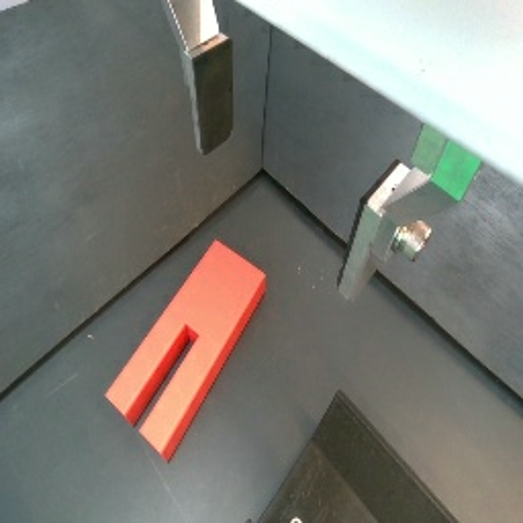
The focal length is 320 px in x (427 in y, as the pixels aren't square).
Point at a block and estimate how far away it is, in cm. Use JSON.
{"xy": [221, 293], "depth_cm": 30.6}
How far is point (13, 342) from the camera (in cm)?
28.0
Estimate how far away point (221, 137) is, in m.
0.178
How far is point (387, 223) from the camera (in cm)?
11.3
